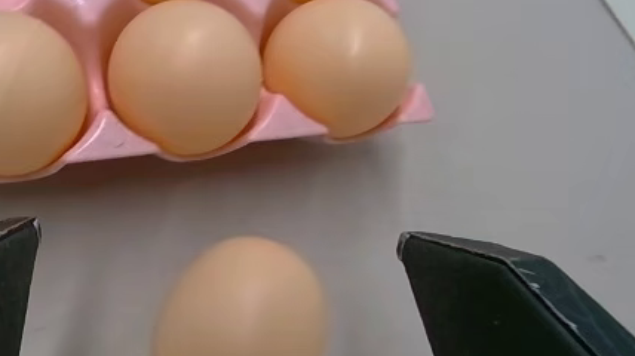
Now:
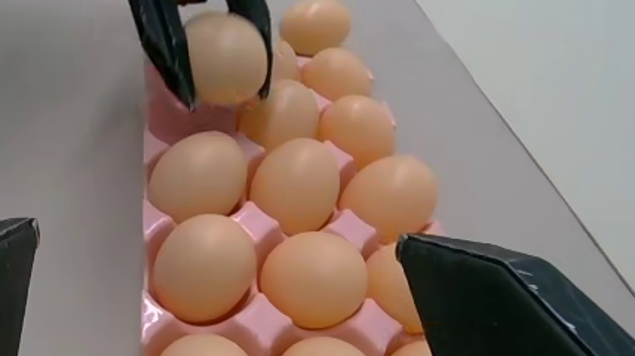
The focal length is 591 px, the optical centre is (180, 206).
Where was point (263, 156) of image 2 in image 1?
out of view
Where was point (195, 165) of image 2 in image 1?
out of view
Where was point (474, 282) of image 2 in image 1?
on the gripper
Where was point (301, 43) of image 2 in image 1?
out of view
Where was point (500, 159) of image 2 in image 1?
out of view
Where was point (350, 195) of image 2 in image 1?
out of view
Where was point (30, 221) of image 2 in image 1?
on the gripper
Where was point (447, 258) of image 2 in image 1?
on the gripper
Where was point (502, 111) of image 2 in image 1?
out of view
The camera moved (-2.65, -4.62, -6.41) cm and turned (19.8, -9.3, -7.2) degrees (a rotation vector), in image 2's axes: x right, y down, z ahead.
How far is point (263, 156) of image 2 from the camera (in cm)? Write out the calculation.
Match in image 1: out of view, so can't triangulate
Depth ≈ 28.8 cm
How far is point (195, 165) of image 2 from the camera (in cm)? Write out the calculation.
Match in image 1: out of view, so can't triangulate
Depth ≈ 25.8 cm
